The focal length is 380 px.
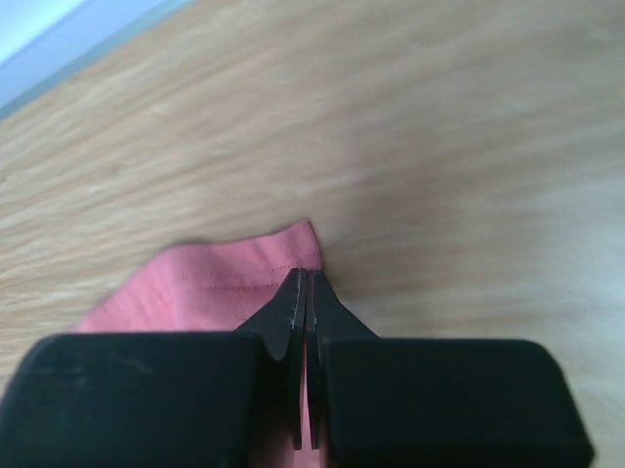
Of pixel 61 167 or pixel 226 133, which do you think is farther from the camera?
pixel 61 167

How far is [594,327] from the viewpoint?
117 mm

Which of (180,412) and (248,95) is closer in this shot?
(180,412)

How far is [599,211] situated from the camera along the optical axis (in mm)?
111

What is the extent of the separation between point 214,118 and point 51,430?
146 millimetres

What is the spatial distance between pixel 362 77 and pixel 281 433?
11.3 centimetres

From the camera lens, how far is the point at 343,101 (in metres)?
0.136

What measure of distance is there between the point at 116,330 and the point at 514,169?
0.204 metres

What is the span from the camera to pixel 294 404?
0.061 m

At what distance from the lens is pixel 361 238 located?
142 mm

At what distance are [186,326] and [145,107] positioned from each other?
0.103 meters

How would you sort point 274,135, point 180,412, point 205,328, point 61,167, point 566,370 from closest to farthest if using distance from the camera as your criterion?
point 180,412 → point 566,370 → point 274,135 → point 205,328 → point 61,167

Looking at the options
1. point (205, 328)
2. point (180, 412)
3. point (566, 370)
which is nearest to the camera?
point (180, 412)

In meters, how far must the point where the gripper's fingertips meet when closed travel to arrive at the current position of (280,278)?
0.015

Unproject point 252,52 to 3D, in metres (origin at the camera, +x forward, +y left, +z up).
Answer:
(0.147, 0.024, 0.070)

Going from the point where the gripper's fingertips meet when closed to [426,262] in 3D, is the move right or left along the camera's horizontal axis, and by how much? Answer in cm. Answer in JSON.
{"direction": "right", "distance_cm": 4.2}

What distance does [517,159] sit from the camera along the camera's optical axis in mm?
117

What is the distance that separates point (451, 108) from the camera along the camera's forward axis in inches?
4.81

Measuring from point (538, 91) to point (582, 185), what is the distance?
0.031 meters

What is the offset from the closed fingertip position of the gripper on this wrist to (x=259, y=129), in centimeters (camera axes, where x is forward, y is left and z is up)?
(0.2, 1.9, 5.9)

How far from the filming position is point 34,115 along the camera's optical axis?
20.6cm

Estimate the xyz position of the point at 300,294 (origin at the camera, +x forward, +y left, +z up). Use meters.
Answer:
(0.113, 0.004, -0.018)

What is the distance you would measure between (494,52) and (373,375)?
0.385ft

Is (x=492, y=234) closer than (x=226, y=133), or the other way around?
(x=492, y=234)

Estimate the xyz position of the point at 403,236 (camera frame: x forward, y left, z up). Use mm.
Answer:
(136, -32, -1)

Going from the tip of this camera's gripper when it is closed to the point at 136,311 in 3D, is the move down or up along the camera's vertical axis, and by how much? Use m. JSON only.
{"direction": "down", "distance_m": 0.023}

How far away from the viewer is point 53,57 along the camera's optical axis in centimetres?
20.7
